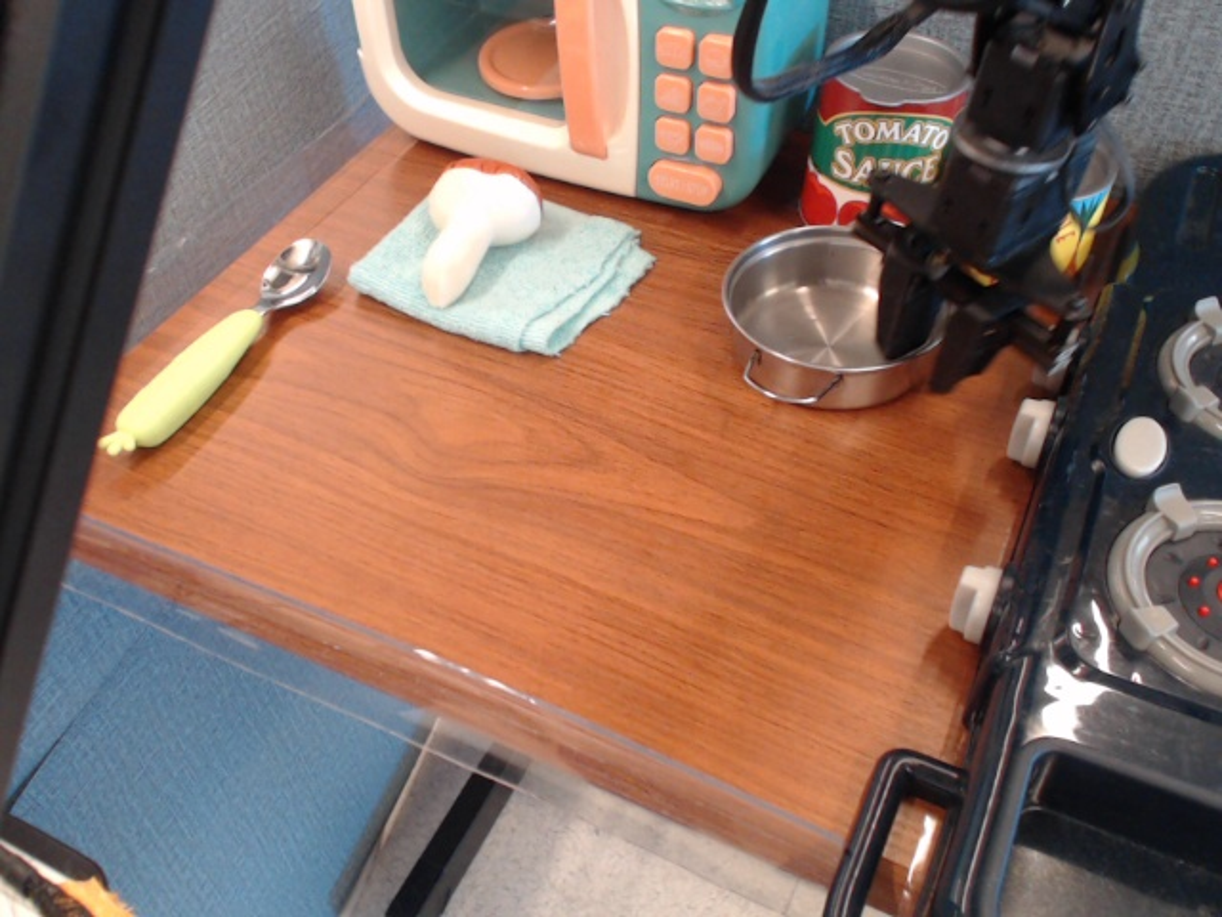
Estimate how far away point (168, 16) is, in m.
0.130
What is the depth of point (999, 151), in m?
0.393
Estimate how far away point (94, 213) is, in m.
0.134
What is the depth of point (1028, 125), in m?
0.381
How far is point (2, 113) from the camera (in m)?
0.123
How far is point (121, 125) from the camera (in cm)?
13.2
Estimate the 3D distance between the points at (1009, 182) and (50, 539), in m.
0.338
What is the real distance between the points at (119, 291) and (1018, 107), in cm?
32.1
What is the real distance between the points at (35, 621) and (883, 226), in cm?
37.8
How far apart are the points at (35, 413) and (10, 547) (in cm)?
1.9
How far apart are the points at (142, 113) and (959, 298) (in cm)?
36.8
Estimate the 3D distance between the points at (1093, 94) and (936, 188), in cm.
8.8
